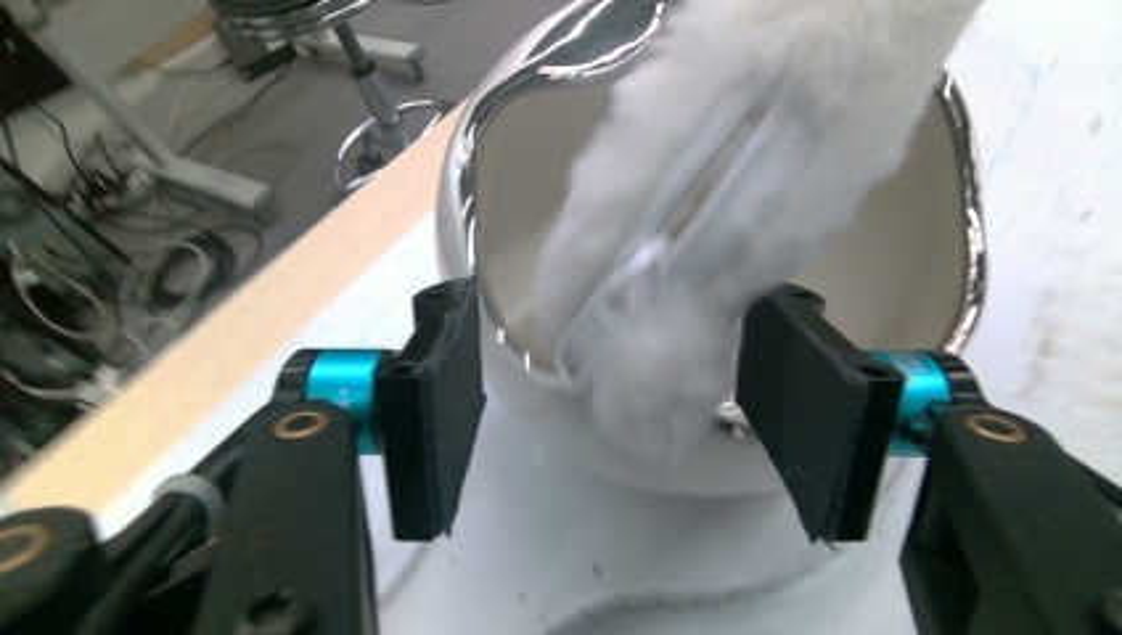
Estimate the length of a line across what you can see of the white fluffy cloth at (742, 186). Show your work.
Physical size ≈ 3.6 cm
Edge pixels: (614, 96), (822, 242)
Size in pixels = √((822 − 614)² + (242 − 96)²) = 254 px
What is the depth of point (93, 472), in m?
0.237
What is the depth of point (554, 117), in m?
0.132
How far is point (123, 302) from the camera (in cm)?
121.5
